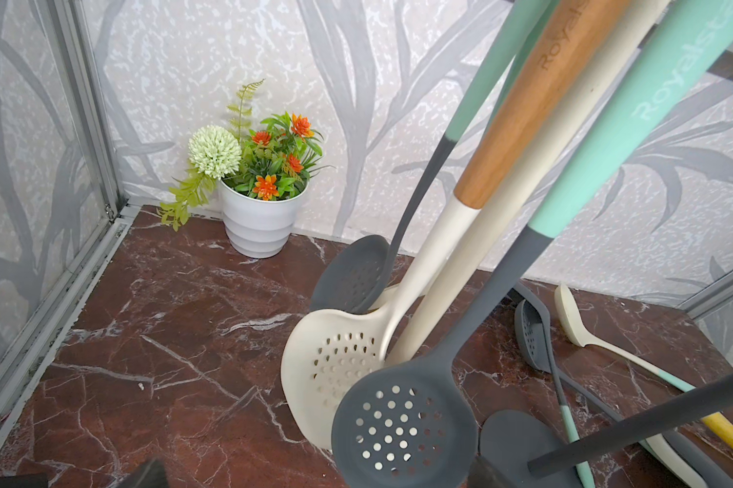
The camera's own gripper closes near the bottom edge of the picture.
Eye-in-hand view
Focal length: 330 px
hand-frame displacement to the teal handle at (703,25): Right 0.11m, up 0.11m, forward 0.06m
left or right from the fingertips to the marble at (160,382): Left
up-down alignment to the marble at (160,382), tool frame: Down 0.16m
